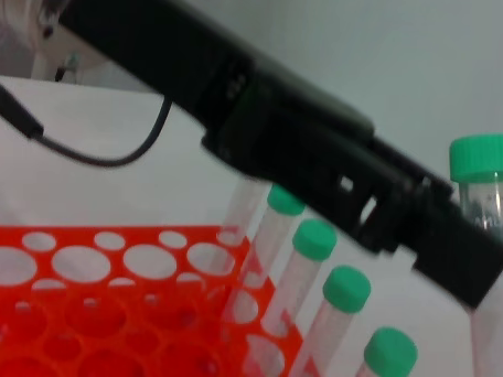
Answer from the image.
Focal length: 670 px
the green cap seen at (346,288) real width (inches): 0.8
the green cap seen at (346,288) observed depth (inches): 12.1
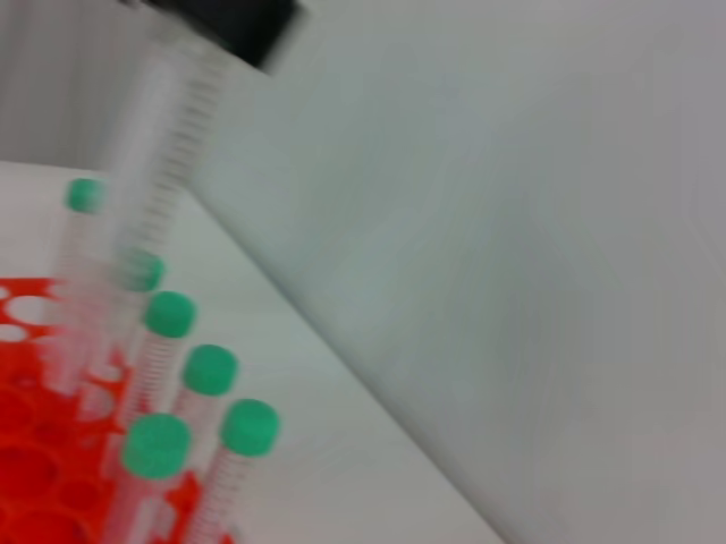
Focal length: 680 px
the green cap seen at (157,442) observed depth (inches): 9.1
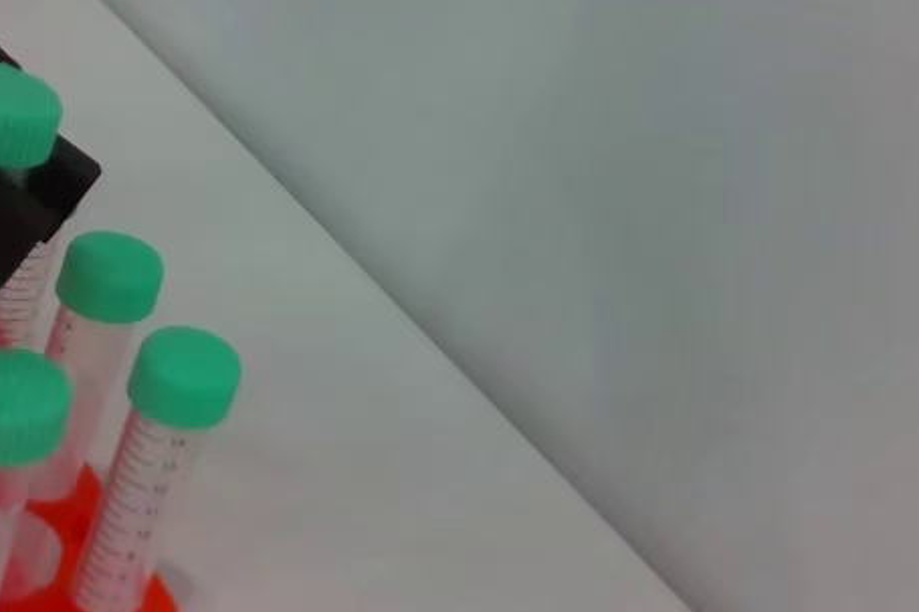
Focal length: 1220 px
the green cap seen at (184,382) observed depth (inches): 10.1
